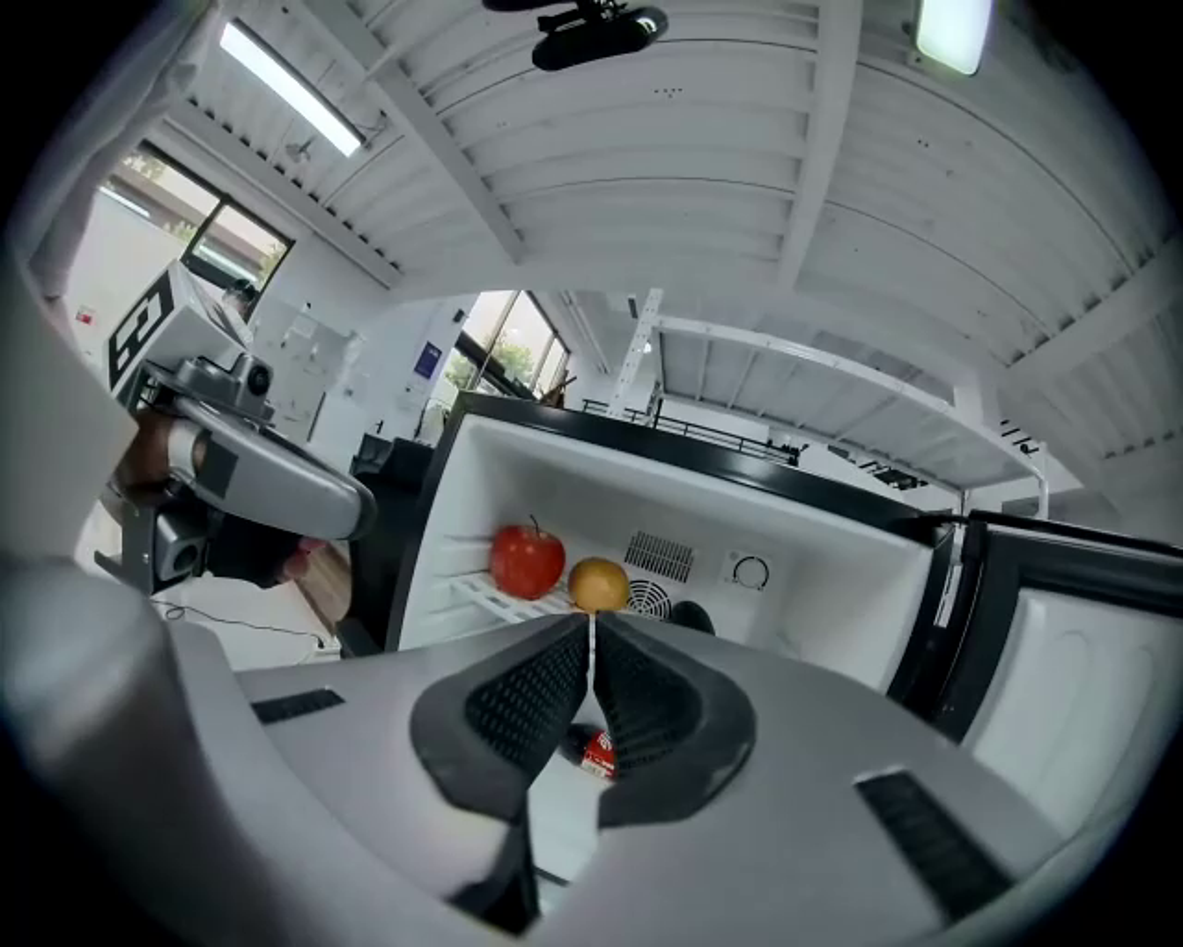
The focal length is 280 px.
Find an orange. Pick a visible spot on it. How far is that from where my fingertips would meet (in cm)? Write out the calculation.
Where the fingertips would meet: pixel (575, 604), depth ≈ 10.7 cm
Orange: pixel (597, 585), depth ≈ 26.9 cm
Ahead = object depth − fingertip depth = 26.9 − 10.7 = 16.2 cm
Right of the fingertips ≈ 1.2 cm
Down from the fingertips ≈ 5.9 cm
Straight-line distance = √(ahead² + right² + down²) = √(16.2² + 1.2² + 5.9²) = 17.3 cm
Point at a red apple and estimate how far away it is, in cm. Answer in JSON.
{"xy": [525, 559], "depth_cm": 25.8}
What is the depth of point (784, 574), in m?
0.300
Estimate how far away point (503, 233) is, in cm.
159.1
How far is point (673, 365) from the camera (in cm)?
112.2
